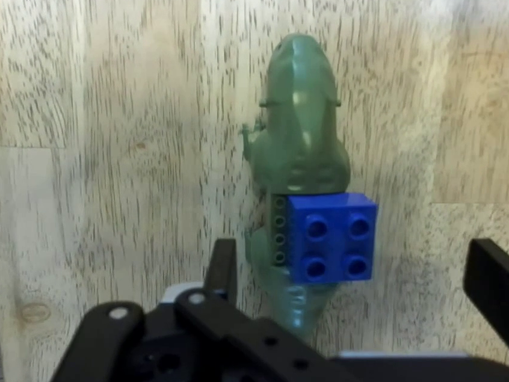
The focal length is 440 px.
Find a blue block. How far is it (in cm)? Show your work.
Location: (332, 241)
Endpoints: (327, 194), (327, 283)
Span in pixels = 283 - 194 = 89 px
True span ≈ 3.5 cm
Depth = focal length * true span / span in pixels = 440 * 3.5 / 89 = 17.3 cm
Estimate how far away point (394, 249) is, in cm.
25.5
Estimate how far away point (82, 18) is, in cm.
20.5
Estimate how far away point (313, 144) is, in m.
0.18
